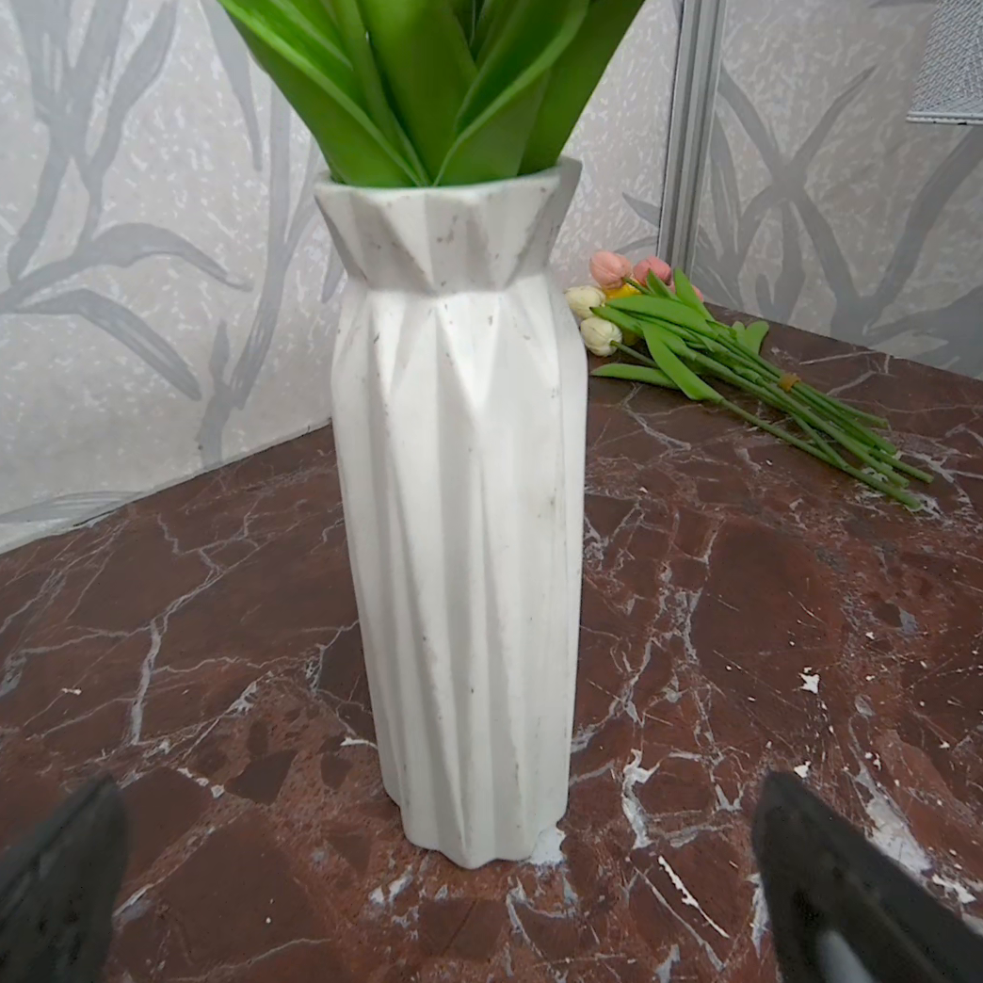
A gripper closing on the matt white faceted vase needs an opening of about 0.073 m.
